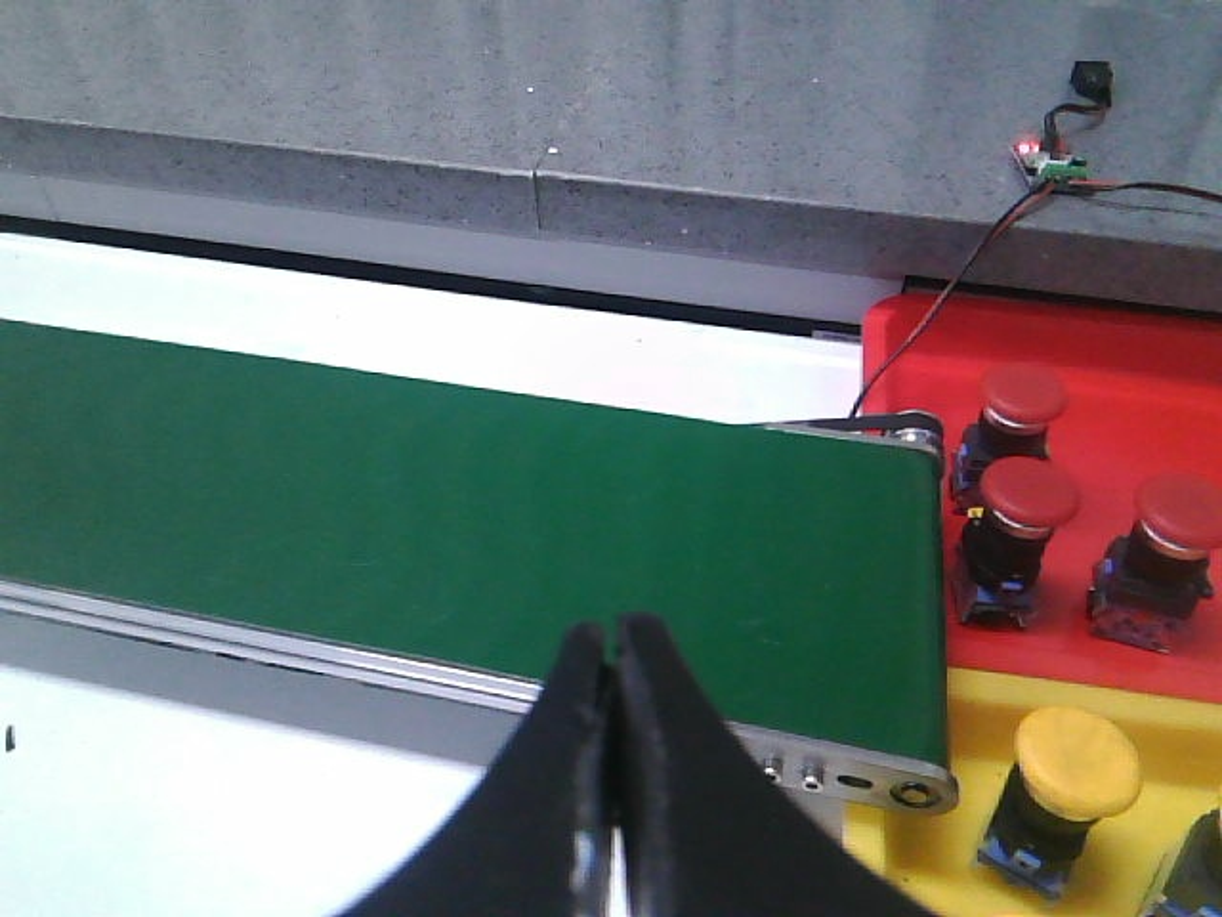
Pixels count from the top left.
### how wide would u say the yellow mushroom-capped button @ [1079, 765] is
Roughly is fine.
About 4 centimeters across.

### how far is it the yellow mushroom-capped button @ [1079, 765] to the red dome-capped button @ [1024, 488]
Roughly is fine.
Around 12 centimeters, point to point.

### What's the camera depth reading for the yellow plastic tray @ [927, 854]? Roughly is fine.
Its depth is about 35 centimeters.

